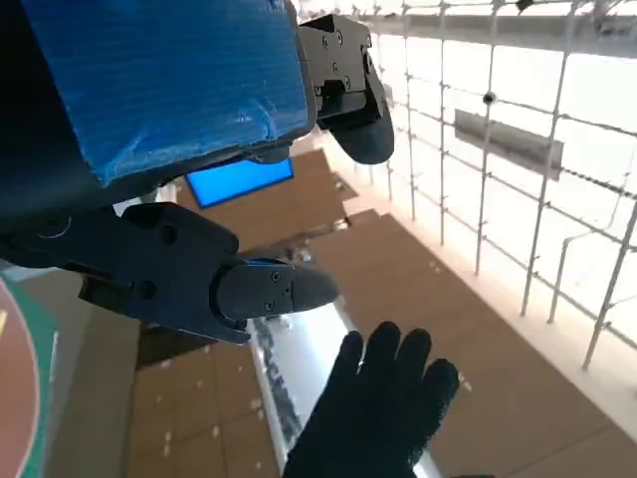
Given the point at (x=460, y=209) and the point at (x=240, y=359), return the one farther from the camera. Answer: point at (x=460, y=209)
Next, the distance between the point at (x=493, y=102) and the point at (x=460, y=209). Answer in meters. Answer: 1.18
Which sits closer to the camera, the point at (x=484, y=433) or the point at (x=496, y=70), in this frame? Answer: point at (x=484, y=433)
For the point at (x=462, y=204) and the point at (x=493, y=102), which is farther from the camera? Answer: point at (x=462, y=204)
What's the z-distance of the point at (x=495, y=272) from the camera? Answer in meters. Answer: 3.85
Based on this photo, what's the distance between the point at (x=496, y=70) and the point at (x=484, y=433)? Answer in meters. Answer: 2.95
How far is the point at (x=462, y=204) away from the point at (x=240, y=359)? Answer in meters. Answer: 2.80
